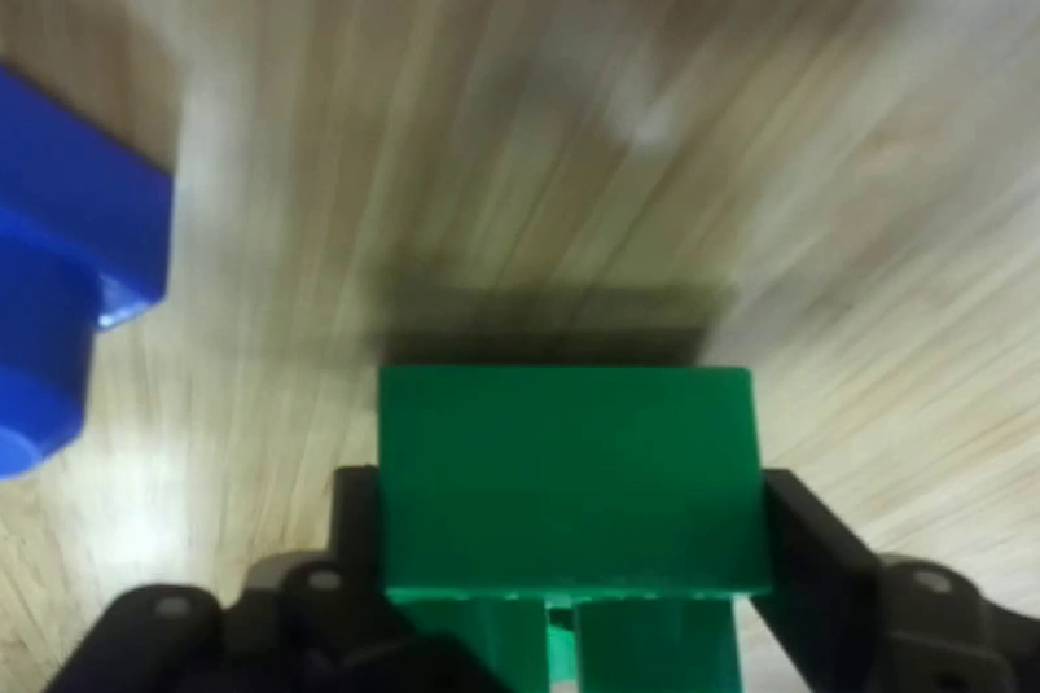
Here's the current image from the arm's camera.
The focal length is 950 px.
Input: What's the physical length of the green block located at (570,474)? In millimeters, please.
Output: 61
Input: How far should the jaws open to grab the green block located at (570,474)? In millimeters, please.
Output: 38
